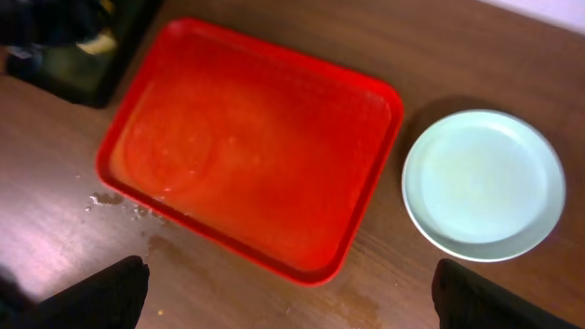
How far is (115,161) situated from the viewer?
48.0cm

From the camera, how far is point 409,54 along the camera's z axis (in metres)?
0.45

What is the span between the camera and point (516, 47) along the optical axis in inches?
16.91

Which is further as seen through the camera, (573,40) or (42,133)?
(42,133)

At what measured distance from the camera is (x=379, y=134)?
1.419 feet

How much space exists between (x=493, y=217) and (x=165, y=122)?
19.35 inches

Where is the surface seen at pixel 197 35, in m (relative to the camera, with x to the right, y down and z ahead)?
(-0.159, -0.216, 0.500)

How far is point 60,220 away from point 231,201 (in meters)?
0.28

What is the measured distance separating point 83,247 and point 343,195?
16.08 inches

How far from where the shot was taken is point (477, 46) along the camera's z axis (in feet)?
1.44

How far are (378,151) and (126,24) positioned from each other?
0.48 m

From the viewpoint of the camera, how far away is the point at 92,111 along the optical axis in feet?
1.65

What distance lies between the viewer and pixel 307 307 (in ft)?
1.33

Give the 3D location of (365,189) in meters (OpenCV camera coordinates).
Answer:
(0.101, 0.034, 0.420)

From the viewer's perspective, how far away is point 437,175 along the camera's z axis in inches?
15.92

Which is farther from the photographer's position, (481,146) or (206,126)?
(206,126)

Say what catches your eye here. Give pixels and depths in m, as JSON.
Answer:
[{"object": "pale mint plate", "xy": [485, 182], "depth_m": 0.396}, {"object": "orange-red tray", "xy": [254, 144], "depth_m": 0.454}]
